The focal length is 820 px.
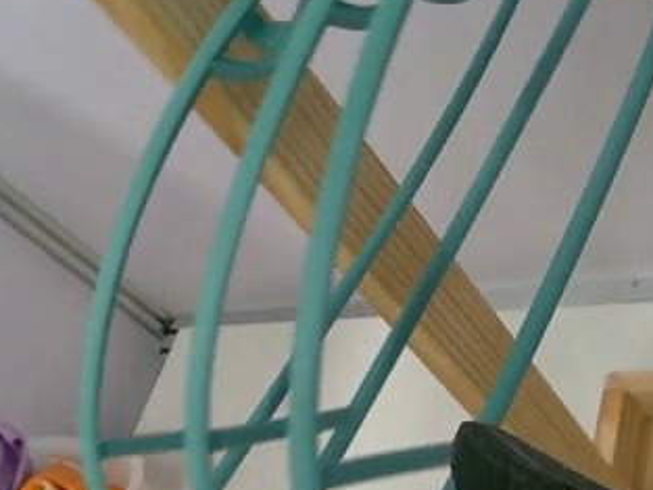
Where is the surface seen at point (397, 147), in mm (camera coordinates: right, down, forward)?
(55, -77, 680)

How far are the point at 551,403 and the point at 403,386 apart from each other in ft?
1.075

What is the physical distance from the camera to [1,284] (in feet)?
3.106

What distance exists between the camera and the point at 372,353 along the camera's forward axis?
83.4 cm

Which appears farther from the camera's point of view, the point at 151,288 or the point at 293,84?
the point at 151,288

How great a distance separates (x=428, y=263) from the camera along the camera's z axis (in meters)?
0.374

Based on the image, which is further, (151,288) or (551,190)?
(151,288)

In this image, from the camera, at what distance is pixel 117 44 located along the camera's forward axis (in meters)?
0.675

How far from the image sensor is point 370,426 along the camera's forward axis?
77.7 centimetres

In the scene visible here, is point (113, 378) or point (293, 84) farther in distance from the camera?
point (113, 378)

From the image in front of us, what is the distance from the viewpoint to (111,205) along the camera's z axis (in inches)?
35.53

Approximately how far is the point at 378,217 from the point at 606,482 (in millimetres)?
277

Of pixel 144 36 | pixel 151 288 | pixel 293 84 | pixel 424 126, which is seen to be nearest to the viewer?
pixel 293 84

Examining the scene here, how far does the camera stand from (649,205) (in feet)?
2.138

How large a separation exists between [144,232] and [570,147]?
49.0cm

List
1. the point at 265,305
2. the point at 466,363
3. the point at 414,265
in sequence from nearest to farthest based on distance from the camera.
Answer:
the point at 414,265 → the point at 466,363 → the point at 265,305

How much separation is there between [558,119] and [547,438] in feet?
0.819

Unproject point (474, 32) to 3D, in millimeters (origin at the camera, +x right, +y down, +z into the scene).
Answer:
(95, -137, 564)

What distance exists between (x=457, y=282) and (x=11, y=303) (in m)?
0.714

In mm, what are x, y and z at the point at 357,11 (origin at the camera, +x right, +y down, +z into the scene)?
(8, -67, 245)

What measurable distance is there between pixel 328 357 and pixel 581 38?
433mm

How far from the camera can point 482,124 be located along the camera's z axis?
63.4cm

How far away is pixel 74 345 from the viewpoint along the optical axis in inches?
40.07
